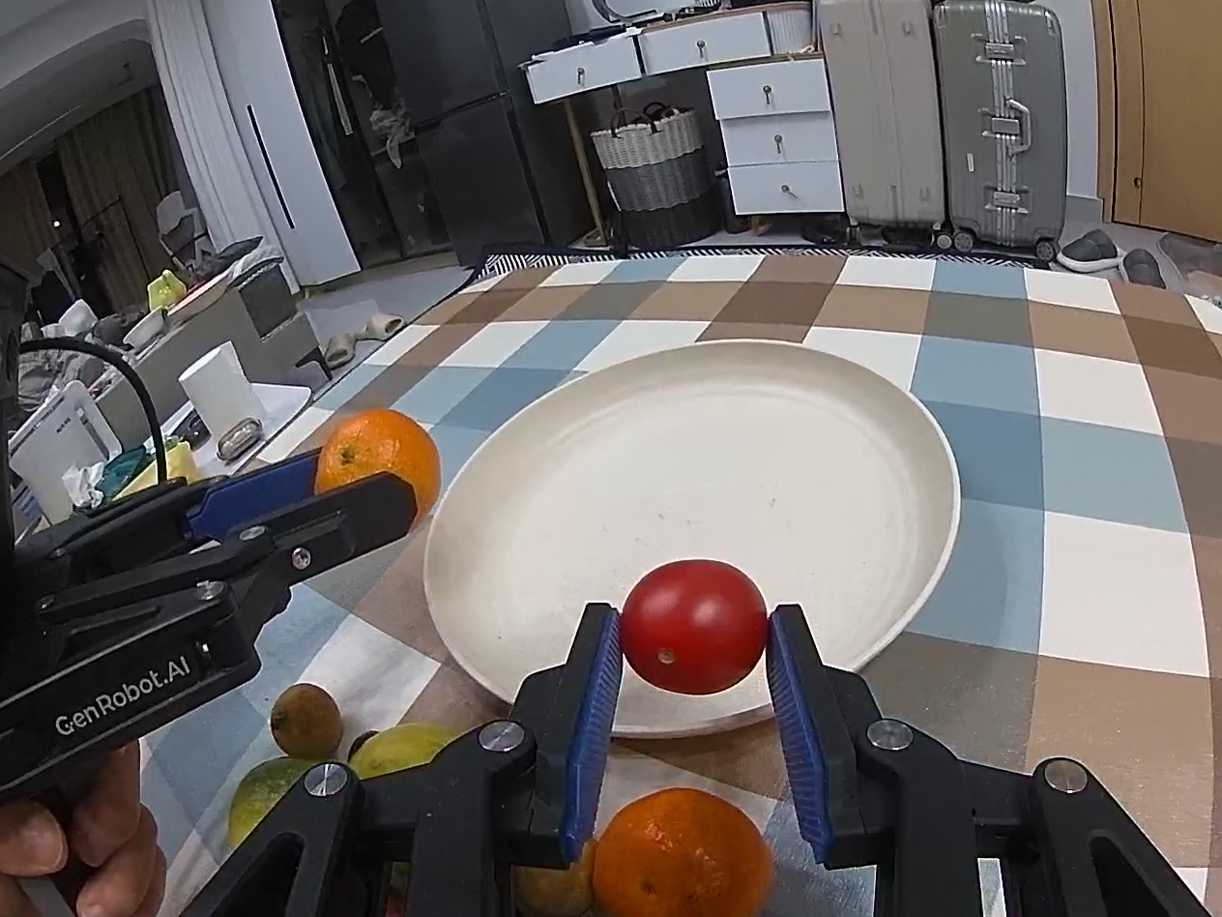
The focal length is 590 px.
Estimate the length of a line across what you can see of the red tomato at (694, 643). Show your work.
Physical size ≈ 3.0 cm
Edges: (694, 559), (694, 695)
Size in pixels = 695 − 559 = 136 px
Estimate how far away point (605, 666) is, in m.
0.106
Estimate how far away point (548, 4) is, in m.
1.755
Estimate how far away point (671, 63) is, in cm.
156.5
